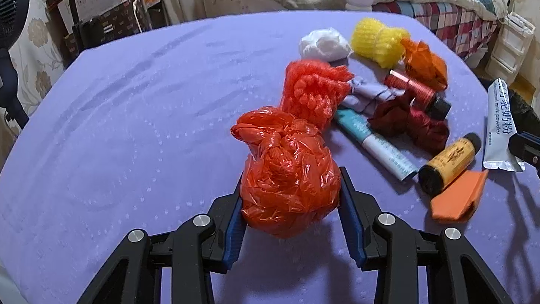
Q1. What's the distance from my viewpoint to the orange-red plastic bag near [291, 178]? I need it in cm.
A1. 8.9 centimetres.

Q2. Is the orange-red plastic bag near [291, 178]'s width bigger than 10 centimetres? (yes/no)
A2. No.

